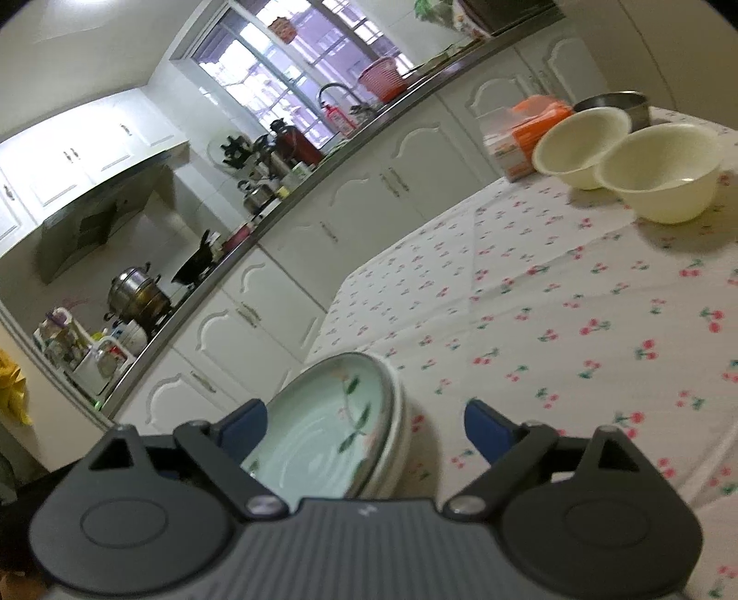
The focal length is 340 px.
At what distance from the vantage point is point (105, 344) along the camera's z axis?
0.861 metres

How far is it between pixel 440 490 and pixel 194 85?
2.250m

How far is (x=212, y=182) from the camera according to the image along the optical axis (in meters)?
1.753

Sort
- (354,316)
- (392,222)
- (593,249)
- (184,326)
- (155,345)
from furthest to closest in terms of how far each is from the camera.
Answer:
1. (392,222)
2. (184,326)
3. (155,345)
4. (354,316)
5. (593,249)

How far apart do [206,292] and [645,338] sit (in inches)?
54.30

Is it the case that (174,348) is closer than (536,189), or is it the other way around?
(536,189)

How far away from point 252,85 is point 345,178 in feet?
3.573

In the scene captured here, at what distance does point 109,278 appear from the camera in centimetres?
131.0

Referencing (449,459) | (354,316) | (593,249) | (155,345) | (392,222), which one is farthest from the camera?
(392,222)

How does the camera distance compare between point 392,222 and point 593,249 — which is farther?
point 392,222

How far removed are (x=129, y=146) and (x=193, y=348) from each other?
116.6 cm

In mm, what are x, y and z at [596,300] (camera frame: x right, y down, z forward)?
(131, -14, 166)

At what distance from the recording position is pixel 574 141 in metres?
0.247

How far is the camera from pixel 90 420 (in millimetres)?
610

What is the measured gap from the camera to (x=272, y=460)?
241mm

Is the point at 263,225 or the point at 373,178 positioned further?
the point at 263,225

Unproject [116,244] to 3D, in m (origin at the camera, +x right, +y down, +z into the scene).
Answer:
(-1.305, -0.416, 1.387)

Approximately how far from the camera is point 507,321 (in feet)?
0.698

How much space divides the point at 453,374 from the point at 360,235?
1.290 metres

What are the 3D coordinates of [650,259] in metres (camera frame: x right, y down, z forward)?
(0.166, -0.039, 0.149)

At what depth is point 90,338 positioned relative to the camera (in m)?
0.826

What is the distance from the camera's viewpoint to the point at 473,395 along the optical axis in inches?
7.42

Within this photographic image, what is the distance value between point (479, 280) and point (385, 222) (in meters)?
1.167
